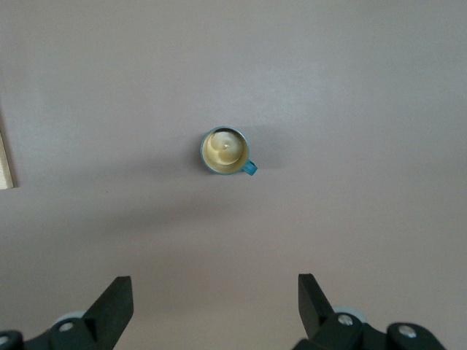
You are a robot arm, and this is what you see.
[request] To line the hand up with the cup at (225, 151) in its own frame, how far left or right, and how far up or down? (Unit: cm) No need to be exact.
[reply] 1 centimetre left; 6 centimetres up
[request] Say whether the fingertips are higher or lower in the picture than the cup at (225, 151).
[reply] lower
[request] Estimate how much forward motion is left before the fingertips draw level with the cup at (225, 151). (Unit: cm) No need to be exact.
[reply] 41 centimetres
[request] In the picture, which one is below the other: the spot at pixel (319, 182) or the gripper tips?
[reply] the gripper tips
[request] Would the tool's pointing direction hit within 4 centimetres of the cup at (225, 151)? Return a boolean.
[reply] false
